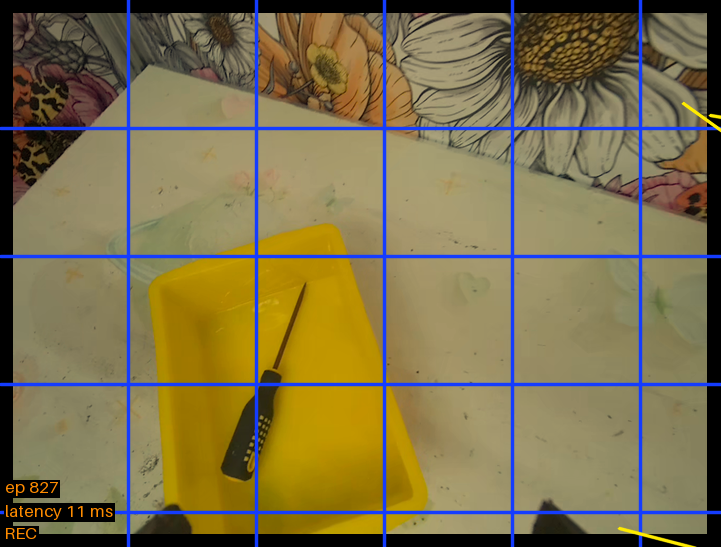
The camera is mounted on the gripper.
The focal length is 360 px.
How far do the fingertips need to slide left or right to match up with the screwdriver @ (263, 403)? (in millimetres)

84 to the left

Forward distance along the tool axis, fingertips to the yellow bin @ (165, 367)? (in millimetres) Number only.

186

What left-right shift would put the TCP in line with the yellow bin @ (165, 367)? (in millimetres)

157 to the left

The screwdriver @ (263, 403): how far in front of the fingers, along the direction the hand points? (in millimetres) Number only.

199

